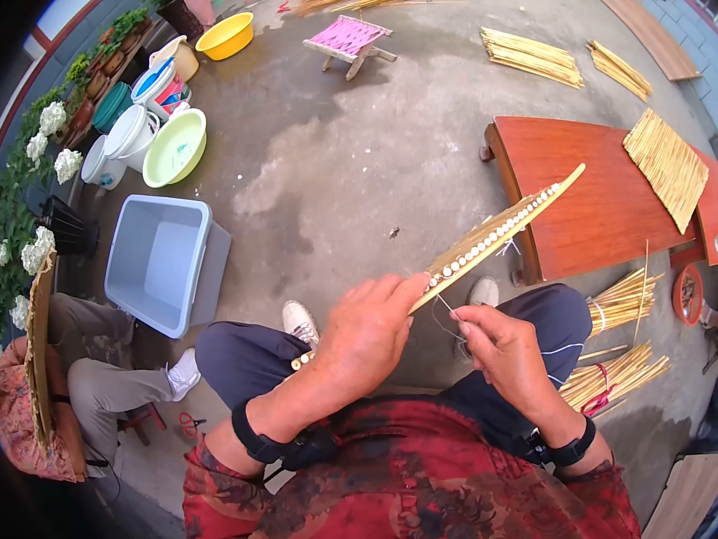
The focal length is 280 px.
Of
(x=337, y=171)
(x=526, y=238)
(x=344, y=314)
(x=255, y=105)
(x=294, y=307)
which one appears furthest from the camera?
(x=255, y=105)

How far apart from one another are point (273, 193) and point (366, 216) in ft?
1.074

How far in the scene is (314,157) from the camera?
0.866 m

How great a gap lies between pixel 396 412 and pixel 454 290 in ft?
1.560

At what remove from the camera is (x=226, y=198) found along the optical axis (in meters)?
0.896

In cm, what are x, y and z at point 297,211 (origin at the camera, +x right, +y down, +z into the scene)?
(-19.5, -18.0, 83.8)

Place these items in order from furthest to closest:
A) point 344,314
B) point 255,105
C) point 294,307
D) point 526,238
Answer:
point 255,105 → point 294,307 → point 526,238 → point 344,314

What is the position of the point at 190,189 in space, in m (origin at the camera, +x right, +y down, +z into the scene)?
(-0.689, -0.316, 0.934)

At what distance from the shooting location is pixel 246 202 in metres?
0.878

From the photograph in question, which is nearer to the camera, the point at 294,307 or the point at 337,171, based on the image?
the point at 294,307

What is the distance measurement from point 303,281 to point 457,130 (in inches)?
28.01

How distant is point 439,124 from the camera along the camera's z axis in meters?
0.822

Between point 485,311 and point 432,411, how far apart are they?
7.42 inches

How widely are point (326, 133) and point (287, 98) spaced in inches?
10.45

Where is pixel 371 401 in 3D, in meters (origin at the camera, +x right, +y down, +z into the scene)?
(0.015, 0.194, 0.375)

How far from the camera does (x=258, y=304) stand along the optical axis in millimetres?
813

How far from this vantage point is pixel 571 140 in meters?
0.546

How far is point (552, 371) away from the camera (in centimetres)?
29.5

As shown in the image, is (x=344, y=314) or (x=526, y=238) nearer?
(x=344, y=314)

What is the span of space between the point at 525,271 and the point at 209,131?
128.7 cm

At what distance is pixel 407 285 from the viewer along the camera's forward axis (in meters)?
0.246

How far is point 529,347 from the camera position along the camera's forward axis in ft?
0.670
